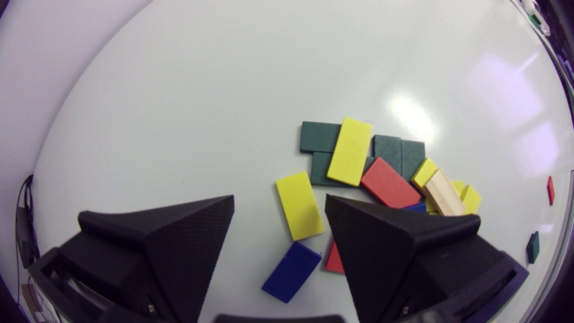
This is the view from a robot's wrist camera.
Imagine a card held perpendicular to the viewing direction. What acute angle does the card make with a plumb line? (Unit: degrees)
77°.
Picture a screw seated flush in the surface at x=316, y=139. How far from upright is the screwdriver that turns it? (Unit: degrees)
1°.
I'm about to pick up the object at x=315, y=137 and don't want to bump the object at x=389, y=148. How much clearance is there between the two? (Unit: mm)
24mm.
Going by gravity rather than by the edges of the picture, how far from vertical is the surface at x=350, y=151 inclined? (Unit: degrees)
88°.
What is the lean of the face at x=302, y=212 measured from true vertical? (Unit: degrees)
89°.
